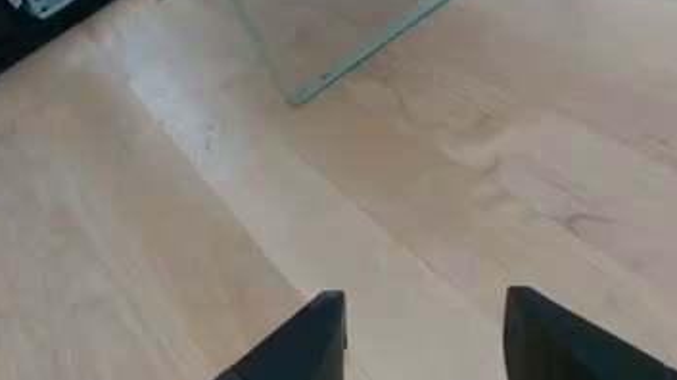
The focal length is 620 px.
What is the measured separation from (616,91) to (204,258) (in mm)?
210

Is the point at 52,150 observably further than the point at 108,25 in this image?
No

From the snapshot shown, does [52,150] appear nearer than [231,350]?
No

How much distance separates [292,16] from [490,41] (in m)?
0.17

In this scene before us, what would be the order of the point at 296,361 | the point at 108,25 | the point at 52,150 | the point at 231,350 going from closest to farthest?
the point at 296,361 → the point at 231,350 → the point at 52,150 → the point at 108,25

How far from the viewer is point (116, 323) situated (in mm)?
300

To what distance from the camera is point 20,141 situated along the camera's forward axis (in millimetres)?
501

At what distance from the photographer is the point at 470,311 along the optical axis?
0.743 feet

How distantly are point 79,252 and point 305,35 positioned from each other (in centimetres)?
20.5

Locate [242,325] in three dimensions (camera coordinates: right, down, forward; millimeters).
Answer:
(-41, 58, 267)

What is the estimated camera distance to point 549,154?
0.873 ft

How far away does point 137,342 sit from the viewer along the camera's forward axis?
286mm

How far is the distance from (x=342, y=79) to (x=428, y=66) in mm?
55

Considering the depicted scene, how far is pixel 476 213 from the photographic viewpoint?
0.849 feet

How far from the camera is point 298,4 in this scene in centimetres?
47.8

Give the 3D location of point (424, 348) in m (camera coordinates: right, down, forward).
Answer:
(0.032, 0.058, 0.223)

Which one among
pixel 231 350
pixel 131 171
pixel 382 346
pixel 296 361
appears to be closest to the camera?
pixel 296 361

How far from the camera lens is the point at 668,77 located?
0.27m

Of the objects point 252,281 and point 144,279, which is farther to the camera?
point 144,279

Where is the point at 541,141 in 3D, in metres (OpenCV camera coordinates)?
(0.091, -0.022, 0.273)

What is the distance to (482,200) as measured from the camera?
26.3 cm

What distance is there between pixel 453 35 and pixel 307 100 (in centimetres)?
9.3

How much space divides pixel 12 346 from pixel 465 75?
0.27 m
